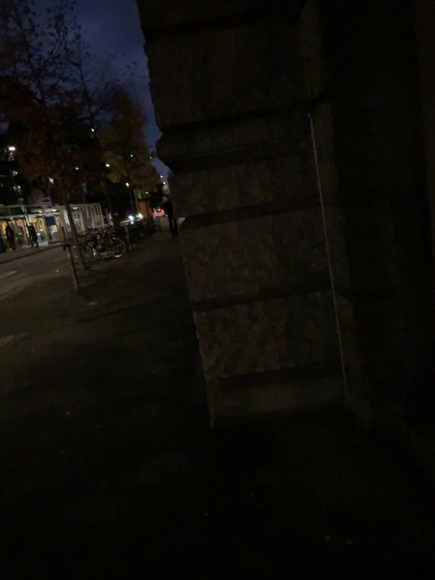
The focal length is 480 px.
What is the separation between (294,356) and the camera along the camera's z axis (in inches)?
117

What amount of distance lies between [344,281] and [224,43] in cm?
145

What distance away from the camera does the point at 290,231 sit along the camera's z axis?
2828 millimetres

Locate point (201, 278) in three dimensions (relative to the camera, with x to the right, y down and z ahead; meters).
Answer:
(-0.09, -0.03, 2.85)

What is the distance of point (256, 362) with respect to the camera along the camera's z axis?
9.77ft

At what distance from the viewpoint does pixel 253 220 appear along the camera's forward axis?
2803 millimetres

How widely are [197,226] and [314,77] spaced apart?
104 centimetres

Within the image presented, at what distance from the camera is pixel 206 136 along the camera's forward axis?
107 inches

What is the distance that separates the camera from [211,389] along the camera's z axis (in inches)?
119

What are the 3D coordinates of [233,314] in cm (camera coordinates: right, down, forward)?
(10, 19, 293)

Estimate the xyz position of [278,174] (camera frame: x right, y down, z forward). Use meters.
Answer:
(0.35, -0.62, 2.76)

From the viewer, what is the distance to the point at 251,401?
3.03 metres

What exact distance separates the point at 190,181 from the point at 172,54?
686mm

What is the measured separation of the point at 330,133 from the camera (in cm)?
234

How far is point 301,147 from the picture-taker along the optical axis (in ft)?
8.97
